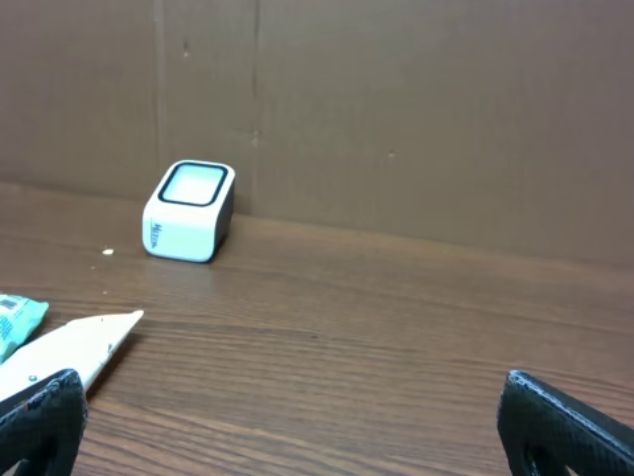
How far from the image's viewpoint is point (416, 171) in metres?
0.60

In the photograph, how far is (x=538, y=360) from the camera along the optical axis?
412mm

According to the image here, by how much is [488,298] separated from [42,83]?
0.69m

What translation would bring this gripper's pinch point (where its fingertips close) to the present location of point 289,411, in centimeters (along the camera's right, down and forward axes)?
(-1.4, 9.7, 22.9)

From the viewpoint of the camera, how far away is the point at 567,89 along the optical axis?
0.54 metres

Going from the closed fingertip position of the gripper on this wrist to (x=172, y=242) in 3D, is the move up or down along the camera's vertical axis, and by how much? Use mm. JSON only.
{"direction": "up", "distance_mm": 29}

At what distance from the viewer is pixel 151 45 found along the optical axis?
1.902 feet

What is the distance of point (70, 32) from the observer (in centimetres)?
58.5

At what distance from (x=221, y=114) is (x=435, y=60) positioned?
29.5 cm

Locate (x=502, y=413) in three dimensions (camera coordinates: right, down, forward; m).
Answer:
(0.041, 0.039, 0.097)

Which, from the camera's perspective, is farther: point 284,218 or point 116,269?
point 284,218

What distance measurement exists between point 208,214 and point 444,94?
33.8cm

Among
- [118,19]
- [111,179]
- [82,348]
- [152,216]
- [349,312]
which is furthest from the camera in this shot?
[111,179]

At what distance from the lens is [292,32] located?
553 mm

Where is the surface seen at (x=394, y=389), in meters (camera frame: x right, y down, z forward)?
(0.063, 0.124, 0.357)

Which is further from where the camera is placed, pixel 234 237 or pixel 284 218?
pixel 284 218

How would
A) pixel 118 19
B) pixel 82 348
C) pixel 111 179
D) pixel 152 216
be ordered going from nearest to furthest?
pixel 82 348
pixel 152 216
pixel 118 19
pixel 111 179

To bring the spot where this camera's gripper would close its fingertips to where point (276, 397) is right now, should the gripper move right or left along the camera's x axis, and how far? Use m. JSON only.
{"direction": "left", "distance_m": 0.025}

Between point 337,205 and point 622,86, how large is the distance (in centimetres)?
37.8

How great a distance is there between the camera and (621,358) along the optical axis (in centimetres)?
42.8

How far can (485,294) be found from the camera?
515 millimetres

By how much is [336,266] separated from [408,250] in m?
0.12

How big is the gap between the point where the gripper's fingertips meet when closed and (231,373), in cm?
27.6

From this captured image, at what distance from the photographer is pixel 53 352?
301 mm

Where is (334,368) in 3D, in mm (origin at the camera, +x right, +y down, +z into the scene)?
(15, 112, 371)

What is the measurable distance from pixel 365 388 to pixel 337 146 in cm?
35.5
